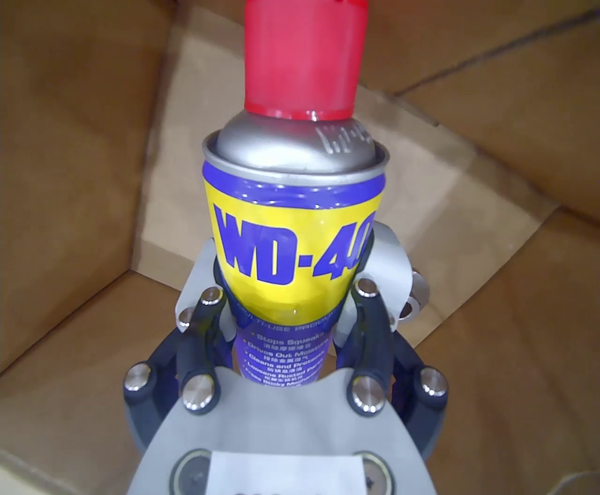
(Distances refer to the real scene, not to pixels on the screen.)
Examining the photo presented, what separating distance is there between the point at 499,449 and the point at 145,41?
31.7cm

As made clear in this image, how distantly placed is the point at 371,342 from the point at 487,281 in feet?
0.586

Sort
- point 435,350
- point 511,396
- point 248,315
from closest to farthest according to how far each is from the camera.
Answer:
point 248,315
point 511,396
point 435,350

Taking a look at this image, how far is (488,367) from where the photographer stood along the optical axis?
5.76 inches

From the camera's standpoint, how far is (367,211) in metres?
0.071

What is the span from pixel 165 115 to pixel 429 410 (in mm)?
208

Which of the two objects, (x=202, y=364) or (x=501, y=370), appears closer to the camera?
(x=202, y=364)

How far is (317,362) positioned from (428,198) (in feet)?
0.436

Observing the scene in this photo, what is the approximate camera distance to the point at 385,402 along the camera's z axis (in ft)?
0.188

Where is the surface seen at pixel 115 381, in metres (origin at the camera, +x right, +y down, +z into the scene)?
(-0.109, 0.090, 0.132)

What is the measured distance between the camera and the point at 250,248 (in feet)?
0.236

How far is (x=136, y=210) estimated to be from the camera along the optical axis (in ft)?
0.601

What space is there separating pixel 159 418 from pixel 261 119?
0.091m

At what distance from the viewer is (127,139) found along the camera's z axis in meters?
0.138

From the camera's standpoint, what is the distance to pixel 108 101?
0.368 ft

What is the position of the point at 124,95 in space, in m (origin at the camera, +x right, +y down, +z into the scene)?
(-0.093, -0.080, 0.120)

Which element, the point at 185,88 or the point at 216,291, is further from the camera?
the point at 185,88

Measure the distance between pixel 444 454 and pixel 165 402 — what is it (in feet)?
0.655

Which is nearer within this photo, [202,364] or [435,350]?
[202,364]

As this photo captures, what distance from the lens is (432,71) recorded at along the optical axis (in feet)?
0.296

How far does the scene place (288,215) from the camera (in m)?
0.063

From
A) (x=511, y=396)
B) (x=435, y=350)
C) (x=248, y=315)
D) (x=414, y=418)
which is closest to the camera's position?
(x=414, y=418)

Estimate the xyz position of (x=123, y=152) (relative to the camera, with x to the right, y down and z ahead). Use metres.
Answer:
(-0.107, -0.055, 0.140)
